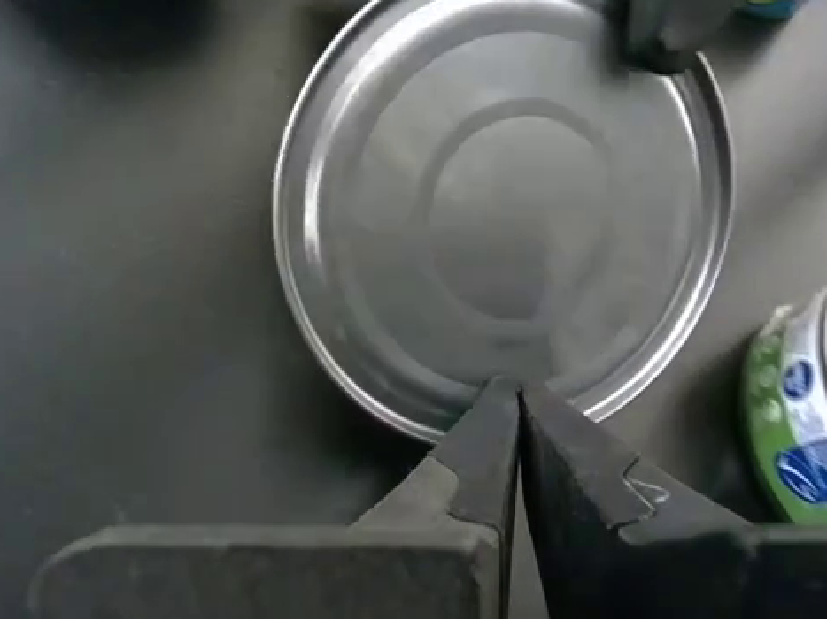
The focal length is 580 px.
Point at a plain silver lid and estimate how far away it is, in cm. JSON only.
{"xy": [503, 181], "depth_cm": 11.1}
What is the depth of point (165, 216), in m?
0.130
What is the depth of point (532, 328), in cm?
11.1
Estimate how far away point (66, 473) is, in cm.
10.4
